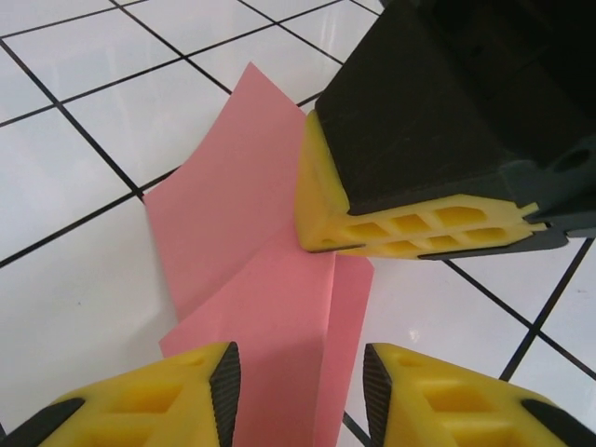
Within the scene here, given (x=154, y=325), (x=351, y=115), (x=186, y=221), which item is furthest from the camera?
(x=186, y=221)

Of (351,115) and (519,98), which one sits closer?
(519,98)

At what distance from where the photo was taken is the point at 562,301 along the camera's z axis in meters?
0.195

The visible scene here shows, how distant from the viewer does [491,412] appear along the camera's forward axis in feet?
0.200

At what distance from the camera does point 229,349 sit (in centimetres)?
8.6

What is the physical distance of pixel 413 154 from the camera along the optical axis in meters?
0.076

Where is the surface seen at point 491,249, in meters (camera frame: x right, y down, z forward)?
(0.054, 0.006, 0.101)

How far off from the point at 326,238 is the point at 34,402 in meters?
0.135

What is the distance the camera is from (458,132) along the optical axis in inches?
2.75

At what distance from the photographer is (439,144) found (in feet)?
0.237

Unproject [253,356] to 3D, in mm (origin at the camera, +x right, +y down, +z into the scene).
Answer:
(-14, 42, 117)

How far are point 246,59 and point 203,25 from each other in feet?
0.209

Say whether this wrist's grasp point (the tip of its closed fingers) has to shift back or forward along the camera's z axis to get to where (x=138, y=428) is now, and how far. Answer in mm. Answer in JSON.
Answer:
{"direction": "back", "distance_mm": 35}

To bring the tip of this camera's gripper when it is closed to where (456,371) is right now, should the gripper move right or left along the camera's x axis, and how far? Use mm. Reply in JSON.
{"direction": "right", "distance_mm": 31}

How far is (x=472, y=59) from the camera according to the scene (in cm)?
7.8

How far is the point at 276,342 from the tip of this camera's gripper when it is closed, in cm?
2.3

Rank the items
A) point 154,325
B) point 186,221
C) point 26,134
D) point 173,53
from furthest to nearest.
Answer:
point 173,53
point 26,134
point 186,221
point 154,325

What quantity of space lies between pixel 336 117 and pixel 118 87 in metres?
0.229

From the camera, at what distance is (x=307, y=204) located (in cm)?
10.6

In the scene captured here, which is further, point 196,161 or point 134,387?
point 196,161

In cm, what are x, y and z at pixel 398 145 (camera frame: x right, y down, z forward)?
(2.2, -1.7, 7.9)

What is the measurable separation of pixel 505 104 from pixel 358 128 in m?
0.031

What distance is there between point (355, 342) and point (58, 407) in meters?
0.127

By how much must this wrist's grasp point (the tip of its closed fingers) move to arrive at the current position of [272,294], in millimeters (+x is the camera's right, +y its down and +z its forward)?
(-9, -12, 27)

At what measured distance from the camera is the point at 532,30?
70 millimetres

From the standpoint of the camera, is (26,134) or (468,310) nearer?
(468,310)

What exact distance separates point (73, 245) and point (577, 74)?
206 millimetres
